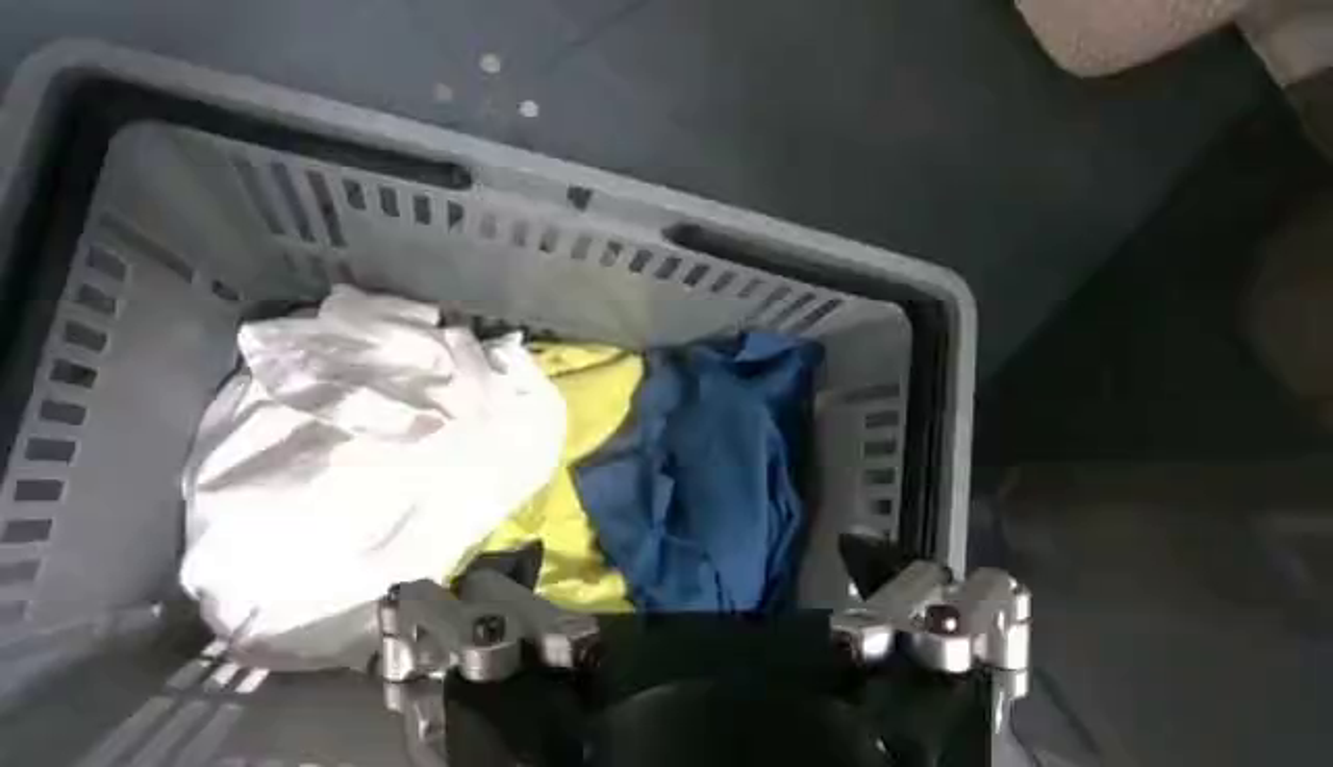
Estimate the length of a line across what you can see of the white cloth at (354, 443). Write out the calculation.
True size ≈ 20.9 cm
Opposite edges: (200, 601), (467, 329)
Size in the image = √((467 - 200)² + (601 - 329)²) = 381 px
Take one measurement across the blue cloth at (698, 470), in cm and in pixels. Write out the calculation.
True size ≈ 13.4 cm
Opposite edges: (589, 459), (794, 480)
Size in the image = √((794 - 589)² + (480 - 459)²) = 206 px
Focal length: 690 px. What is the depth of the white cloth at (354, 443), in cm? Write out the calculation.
Depth = focal length × true size / size in the image = 690 × 20.9 / 381 = 37.9 cm
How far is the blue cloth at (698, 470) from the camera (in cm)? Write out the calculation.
Depth = focal length × true size / size in the image = 690 × 13.4 / 206 = 44.9 cm
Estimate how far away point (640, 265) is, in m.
0.371
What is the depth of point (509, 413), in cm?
43.1
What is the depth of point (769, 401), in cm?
43.0
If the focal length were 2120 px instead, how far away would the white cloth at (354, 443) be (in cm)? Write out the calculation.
Depth = focal length × true size / size in the image = 2120 × 20.9 / 381 = 116.3 cm
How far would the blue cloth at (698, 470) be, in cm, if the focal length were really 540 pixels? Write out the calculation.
Depth = focal length × true size / size in the image = 540 × 13.4 / 206 = 35.1 cm
